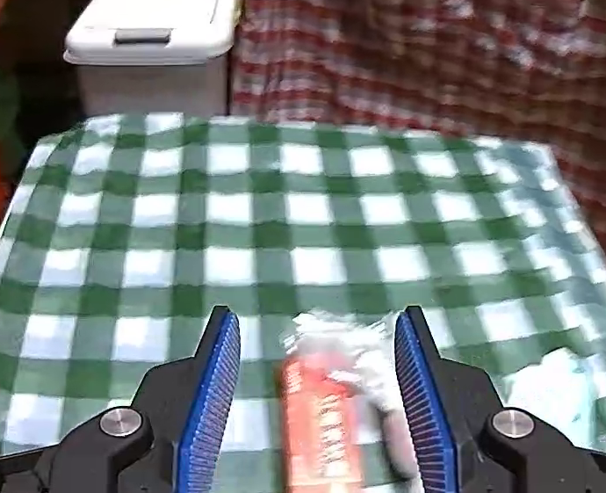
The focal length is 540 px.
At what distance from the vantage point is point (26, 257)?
34.2cm

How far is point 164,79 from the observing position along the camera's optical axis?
0.569 metres

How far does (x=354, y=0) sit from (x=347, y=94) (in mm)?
150

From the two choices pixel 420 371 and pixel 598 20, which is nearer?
pixel 420 371

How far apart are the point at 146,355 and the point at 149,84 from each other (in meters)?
0.369

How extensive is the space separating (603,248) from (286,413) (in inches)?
25.79

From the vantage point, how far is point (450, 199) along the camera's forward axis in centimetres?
43.2

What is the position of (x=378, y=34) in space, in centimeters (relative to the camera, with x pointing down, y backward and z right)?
(-30.6, -73.6, 11.0)

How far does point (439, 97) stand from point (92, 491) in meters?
0.777

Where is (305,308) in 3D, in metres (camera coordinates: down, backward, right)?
(0.039, -0.344, 0.001)

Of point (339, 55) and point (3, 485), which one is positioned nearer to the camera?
point (3, 485)

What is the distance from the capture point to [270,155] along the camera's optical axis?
446 mm

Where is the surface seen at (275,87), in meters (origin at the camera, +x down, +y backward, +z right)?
(-0.240, -0.794, -0.043)

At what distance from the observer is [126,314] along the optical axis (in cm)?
32.6

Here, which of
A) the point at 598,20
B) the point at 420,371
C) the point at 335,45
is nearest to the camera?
the point at 420,371

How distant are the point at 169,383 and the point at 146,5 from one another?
0.610 meters

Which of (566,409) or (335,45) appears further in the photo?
(335,45)

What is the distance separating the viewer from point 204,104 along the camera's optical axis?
2.008 feet

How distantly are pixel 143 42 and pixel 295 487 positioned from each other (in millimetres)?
477

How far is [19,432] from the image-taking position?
259 mm

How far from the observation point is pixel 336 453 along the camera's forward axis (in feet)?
0.824

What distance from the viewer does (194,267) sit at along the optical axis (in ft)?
1.175

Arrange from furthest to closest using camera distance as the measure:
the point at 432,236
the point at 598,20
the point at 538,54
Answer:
1. the point at 538,54
2. the point at 598,20
3. the point at 432,236
